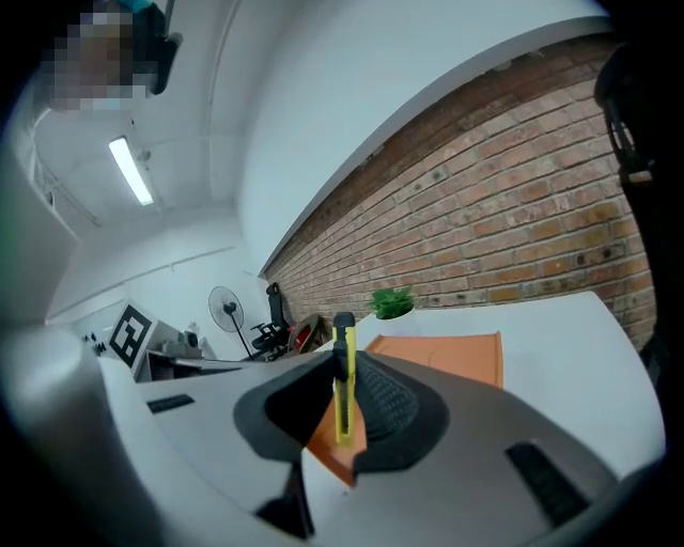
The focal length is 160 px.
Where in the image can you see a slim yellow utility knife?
(345, 379)

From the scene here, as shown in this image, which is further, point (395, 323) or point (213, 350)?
point (213, 350)

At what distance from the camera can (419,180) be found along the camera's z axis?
549 millimetres

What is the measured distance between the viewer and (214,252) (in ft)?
8.27

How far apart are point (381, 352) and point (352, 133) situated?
0.77 meters

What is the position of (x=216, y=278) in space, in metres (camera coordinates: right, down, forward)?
(-2.316, 0.090, 2.484)

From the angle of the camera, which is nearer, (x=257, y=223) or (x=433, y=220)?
(x=433, y=220)

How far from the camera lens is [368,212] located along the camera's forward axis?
782mm

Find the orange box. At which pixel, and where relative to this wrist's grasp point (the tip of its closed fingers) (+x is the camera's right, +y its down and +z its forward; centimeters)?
[444, 356], offset (16.4, 7.8, 10.9)

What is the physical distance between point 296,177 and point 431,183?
2.618 feet

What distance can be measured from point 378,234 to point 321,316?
1065 mm

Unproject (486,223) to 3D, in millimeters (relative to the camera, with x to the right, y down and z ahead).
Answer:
(479, -167, 426)

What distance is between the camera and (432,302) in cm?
66.5

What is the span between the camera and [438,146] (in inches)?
17.64

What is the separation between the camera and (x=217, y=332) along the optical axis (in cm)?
232.9

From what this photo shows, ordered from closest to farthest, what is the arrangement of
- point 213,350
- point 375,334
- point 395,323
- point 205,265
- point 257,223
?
1. point 395,323
2. point 375,334
3. point 257,223
4. point 213,350
5. point 205,265

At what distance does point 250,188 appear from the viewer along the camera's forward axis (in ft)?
5.70

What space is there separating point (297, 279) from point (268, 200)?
0.86 meters

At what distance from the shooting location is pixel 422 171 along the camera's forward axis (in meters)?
0.53
